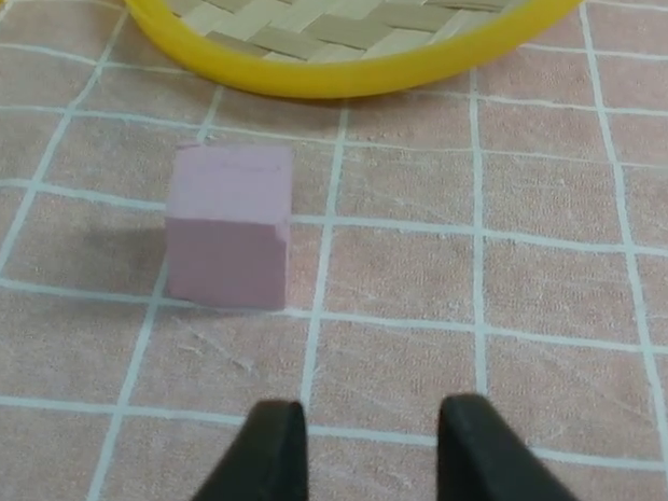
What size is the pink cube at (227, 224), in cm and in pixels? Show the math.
True size ≈ 4.7 cm
Edges: (224, 306), (231, 145)
Apparent size = √((231 − 224)² + (306 − 145)²) = 161 px
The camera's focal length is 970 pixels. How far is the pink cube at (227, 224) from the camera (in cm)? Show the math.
Depth = focal length × true size / apparent size = 970 × 4.7 / 161 = 28.3 cm
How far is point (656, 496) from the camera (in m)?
0.25
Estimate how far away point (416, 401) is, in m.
0.26
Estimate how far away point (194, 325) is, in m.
0.28
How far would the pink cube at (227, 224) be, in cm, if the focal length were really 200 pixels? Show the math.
Depth = focal length × true size / apparent size = 200 × 4.7 / 161 = 5.8 cm
